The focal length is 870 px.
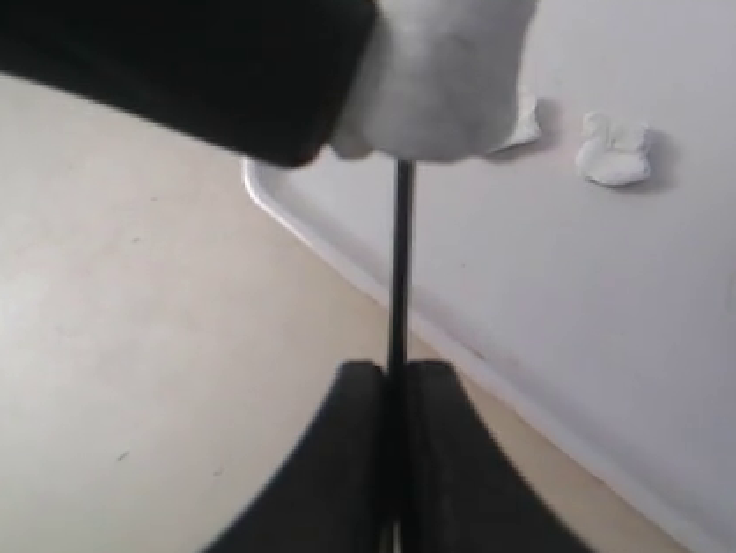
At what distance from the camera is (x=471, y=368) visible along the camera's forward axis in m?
0.31

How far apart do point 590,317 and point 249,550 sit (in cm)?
24.6

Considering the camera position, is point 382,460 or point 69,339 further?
point 69,339

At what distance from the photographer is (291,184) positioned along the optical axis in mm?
358

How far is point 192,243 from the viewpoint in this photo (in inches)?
14.28

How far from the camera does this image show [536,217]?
1.058 feet

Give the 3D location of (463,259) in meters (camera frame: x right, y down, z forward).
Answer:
(0.036, -0.006, 0.326)

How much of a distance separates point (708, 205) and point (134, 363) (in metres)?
0.23

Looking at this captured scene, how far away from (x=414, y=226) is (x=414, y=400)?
0.771ft

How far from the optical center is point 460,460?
92mm

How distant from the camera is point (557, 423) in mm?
293

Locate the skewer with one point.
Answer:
(400, 265)

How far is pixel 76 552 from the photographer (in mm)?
333

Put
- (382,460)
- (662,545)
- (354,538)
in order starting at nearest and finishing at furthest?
(354,538)
(382,460)
(662,545)

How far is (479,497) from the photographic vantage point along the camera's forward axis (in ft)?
0.28

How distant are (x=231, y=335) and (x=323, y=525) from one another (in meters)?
0.27

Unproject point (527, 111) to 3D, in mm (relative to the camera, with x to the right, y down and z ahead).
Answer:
(62, -64, 334)

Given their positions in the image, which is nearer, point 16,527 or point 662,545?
point 662,545
